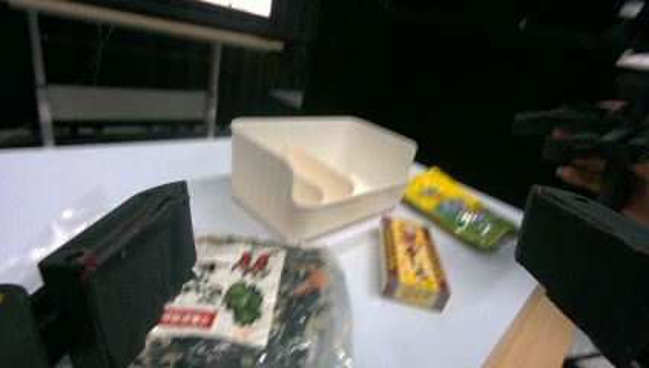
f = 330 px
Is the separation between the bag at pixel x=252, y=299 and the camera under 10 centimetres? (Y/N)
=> N
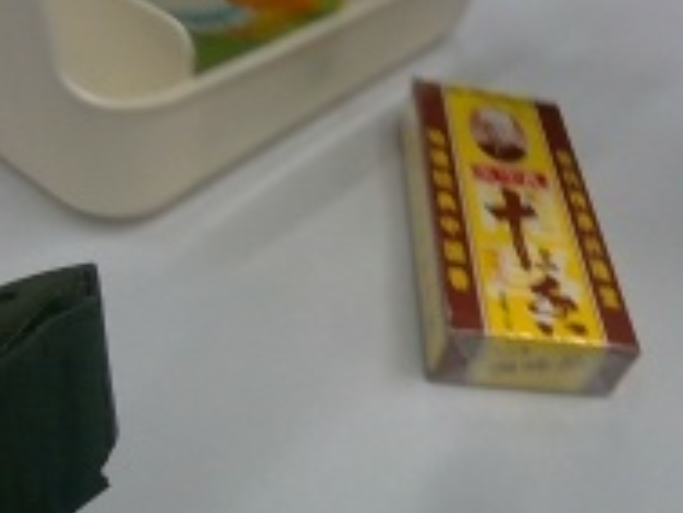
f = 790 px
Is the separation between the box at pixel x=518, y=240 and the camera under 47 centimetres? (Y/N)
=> Y
